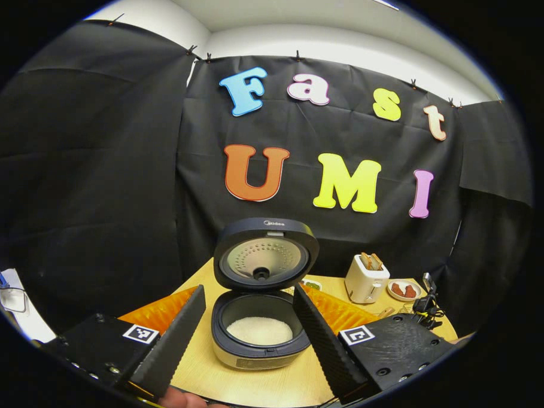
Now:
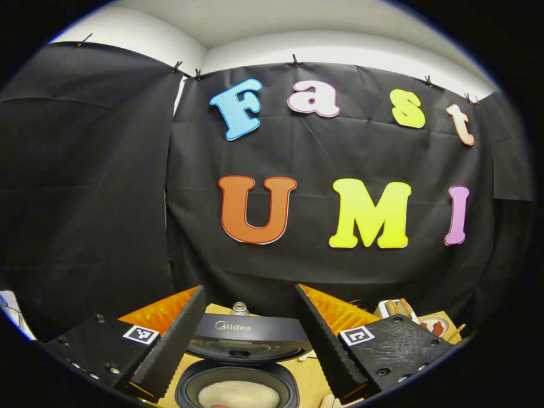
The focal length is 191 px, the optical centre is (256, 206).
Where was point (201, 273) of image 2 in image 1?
[203, 228]
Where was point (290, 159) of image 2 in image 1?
[285, 134]
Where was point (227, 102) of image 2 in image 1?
[235, 84]
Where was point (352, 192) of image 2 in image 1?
[333, 164]
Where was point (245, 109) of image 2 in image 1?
[250, 92]
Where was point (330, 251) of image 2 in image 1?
[313, 210]
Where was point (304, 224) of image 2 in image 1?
[293, 186]
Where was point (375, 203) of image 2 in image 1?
[351, 174]
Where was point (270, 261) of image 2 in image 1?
[264, 215]
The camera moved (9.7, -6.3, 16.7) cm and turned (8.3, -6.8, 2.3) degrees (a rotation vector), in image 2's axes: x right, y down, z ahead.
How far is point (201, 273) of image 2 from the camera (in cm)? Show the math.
In image 1: (203, 228)
Lens distortion: too large to triangulate
Depth ≈ 79.7 cm
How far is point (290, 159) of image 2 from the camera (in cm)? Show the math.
In image 1: (285, 134)
Lens distortion: too large to triangulate
Depth ≈ 70.9 cm
